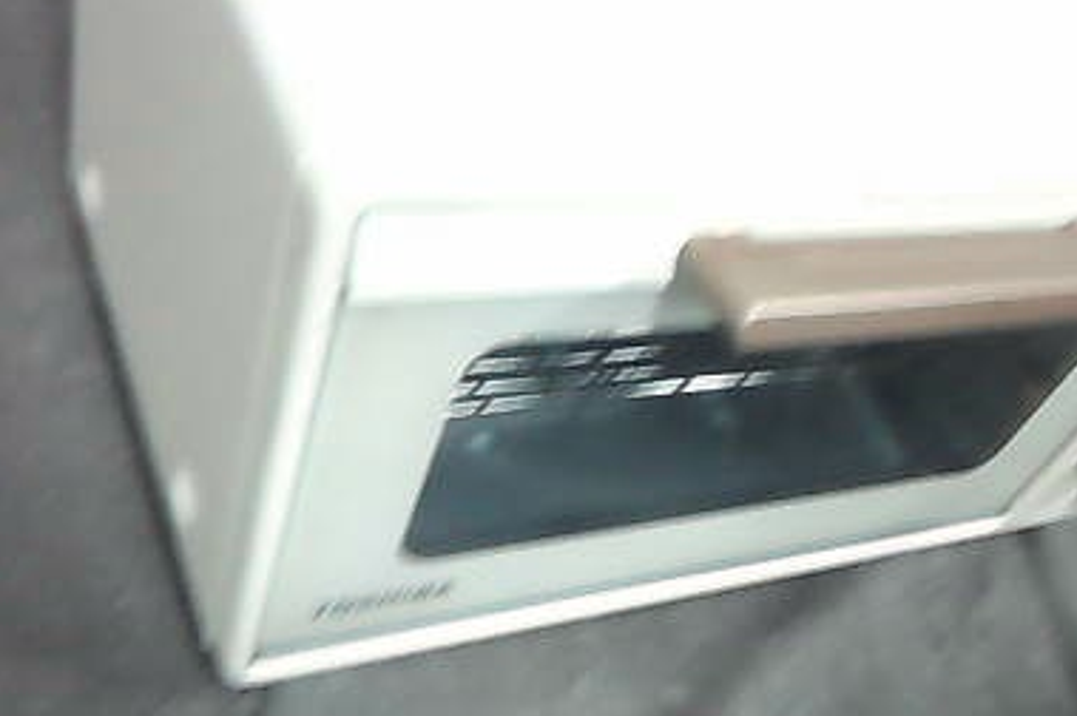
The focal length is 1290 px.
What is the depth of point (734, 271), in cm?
27.4
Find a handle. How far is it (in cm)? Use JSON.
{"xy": [831, 291], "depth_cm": 28.0}
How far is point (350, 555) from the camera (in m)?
0.332
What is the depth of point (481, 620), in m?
0.390
